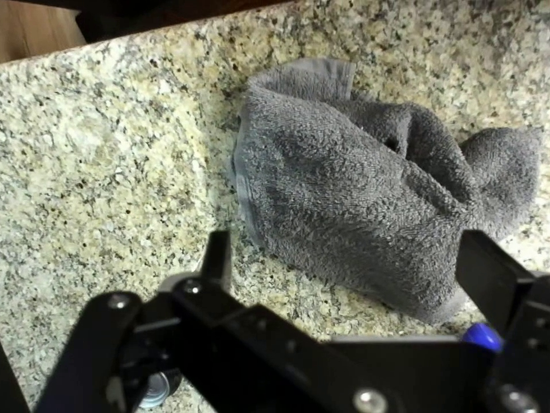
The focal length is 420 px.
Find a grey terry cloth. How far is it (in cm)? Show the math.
Position in the image: (364, 191)
Edges: (238, 137), (504, 236)
Span in the image = sqrt((504 - 238)^2 + (236 - 137)^2) = 284 px
True span: about 22.9 cm
Depth = focal length * true span / span in the image = 420 * 22.9 / 284 = 33.9 cm
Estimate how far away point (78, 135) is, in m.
0.456
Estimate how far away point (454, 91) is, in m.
0.388
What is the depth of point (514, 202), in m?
0.328
